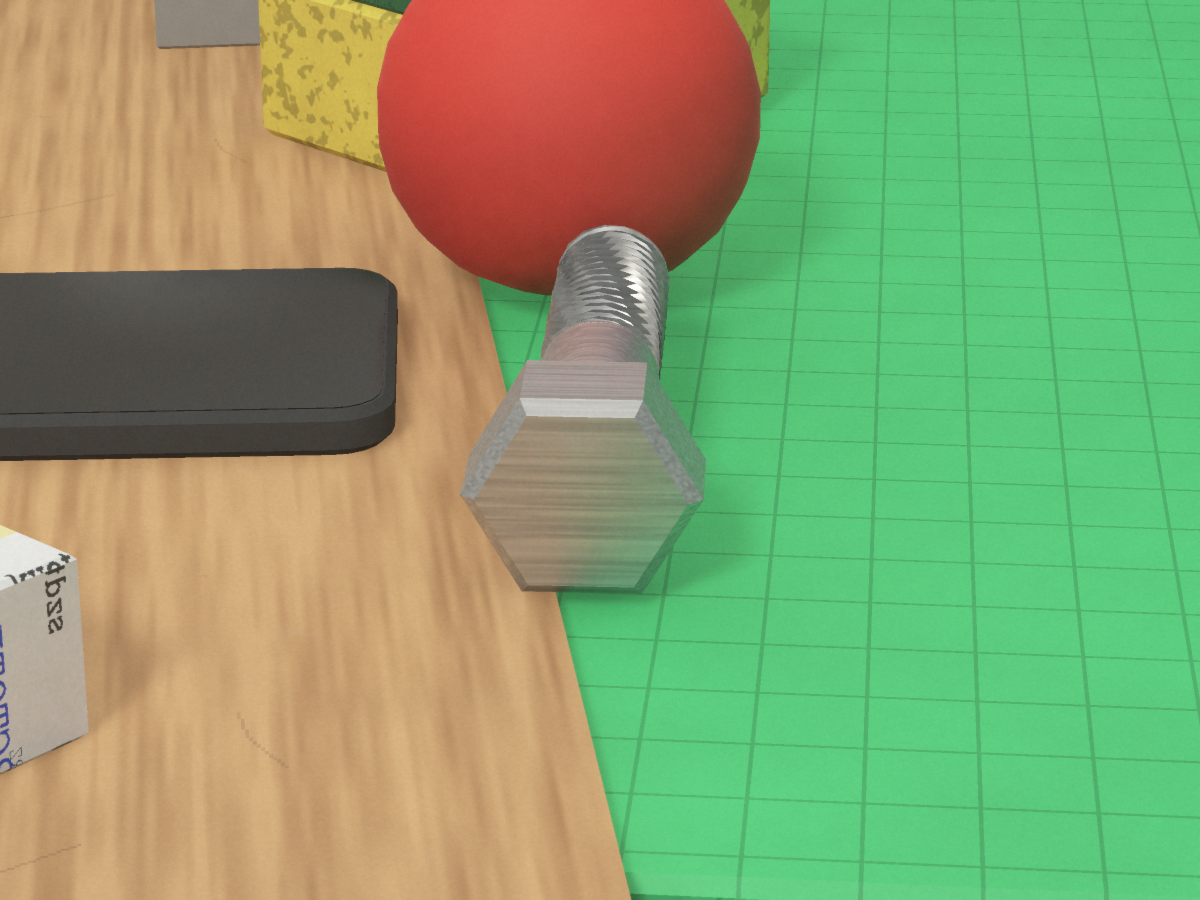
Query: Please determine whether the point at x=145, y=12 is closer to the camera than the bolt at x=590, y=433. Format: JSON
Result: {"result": false}
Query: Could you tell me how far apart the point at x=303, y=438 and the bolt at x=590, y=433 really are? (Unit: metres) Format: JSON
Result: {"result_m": 0.074}
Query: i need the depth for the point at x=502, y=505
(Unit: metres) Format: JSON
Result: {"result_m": 0.494}
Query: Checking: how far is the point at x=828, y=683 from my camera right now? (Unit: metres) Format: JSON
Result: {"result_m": 0.479}
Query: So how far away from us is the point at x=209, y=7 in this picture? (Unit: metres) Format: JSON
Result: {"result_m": 0.764}
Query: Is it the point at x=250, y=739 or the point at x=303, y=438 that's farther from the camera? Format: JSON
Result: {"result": "point at x=303, y=438"}
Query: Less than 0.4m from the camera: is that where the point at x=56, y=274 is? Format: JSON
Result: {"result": false}
